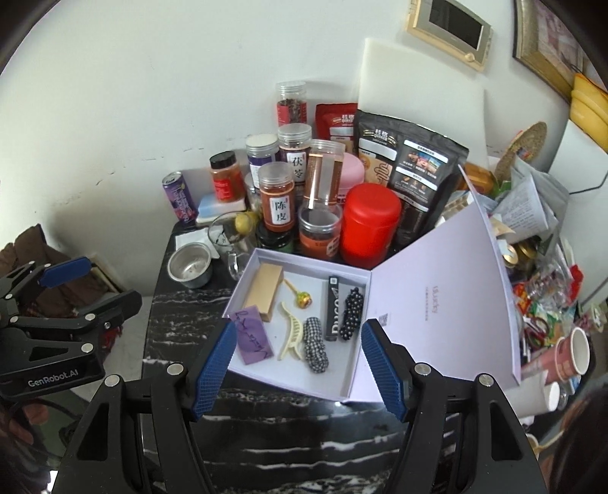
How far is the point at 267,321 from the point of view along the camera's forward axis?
0.402 meters

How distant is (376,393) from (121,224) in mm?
795

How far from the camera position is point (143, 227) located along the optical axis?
61.1 centimetres

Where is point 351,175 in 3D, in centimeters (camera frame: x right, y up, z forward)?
(9.6, 15.5, 40.9)

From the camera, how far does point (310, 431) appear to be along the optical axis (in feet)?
0.956

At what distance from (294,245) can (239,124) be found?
29.2 cm

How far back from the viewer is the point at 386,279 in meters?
0.343

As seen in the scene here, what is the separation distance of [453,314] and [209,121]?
0.545 metres

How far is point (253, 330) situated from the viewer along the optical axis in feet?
1.171

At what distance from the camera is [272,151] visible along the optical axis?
37.3cm

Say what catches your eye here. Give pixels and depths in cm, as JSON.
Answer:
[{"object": "gold box", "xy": [267, 291], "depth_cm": 40.4}, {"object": "lollipop", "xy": [304, 298], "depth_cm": 40.8}, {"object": "steel cup", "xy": [189, 266], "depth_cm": 48.5}, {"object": "checked scrunchie", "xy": [315, 346], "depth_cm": 34.6}, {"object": "purple card", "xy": [252, 338], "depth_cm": 35.5}, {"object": "black tube", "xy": [333, 308], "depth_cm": 39.0}]

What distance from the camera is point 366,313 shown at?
0.350 metres

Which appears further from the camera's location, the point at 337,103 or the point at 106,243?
the point at 106,243

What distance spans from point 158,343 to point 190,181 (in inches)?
15.31

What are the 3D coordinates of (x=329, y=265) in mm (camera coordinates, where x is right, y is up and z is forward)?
(53, -11, 420)

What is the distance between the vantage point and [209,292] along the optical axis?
45.2cm

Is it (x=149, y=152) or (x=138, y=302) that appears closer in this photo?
(x=138, y=302)
